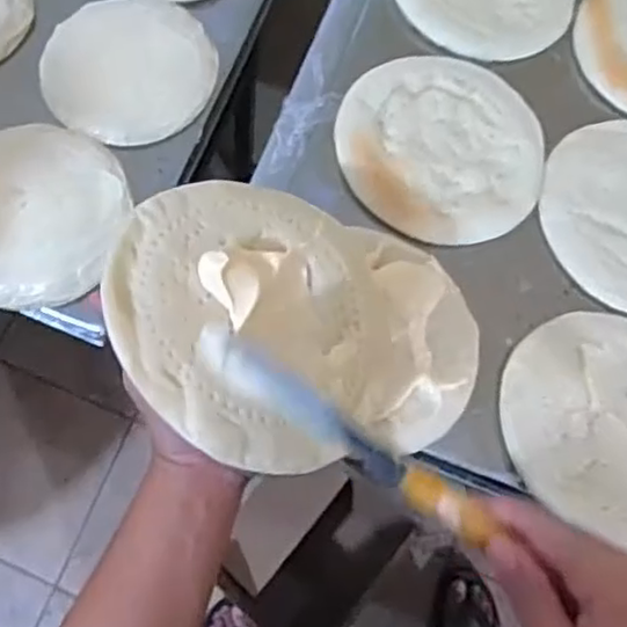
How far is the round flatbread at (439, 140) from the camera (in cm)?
73.0
